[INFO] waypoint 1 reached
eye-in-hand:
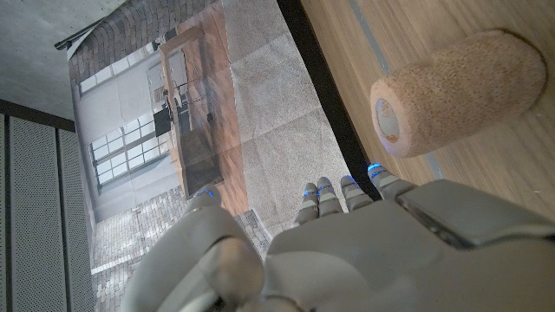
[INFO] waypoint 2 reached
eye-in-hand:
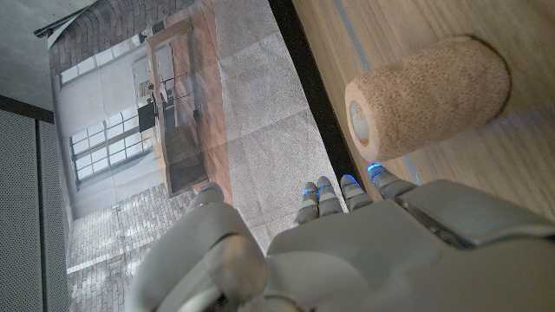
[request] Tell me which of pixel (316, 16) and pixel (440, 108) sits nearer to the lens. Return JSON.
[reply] {"estimate": "pixel (440, 108)"}
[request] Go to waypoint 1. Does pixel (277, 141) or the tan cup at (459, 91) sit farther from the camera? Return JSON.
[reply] {"estimate": "pixel (277, 141)"}
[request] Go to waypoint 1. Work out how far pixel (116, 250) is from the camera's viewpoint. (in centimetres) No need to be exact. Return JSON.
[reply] {"estimate_cm": 57}
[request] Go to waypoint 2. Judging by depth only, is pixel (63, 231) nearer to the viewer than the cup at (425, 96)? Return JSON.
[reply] {"estimate": false}
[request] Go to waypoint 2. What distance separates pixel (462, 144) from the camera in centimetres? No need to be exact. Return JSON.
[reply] {"estimate_cm": 15}
